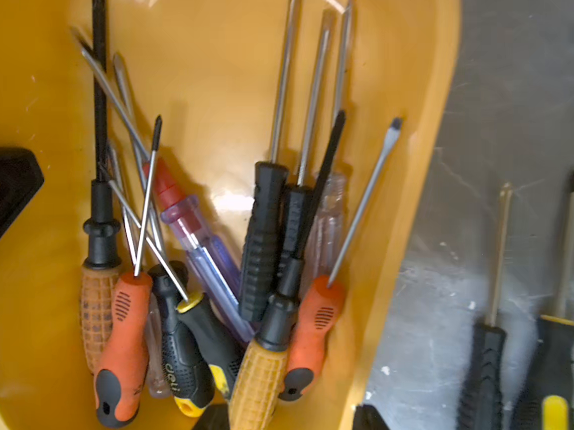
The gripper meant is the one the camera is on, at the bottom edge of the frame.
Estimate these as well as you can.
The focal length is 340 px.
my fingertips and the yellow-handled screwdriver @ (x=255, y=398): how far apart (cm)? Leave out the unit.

7.0

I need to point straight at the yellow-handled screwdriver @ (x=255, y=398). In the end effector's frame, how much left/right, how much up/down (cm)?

1.2 left, 5.0 down

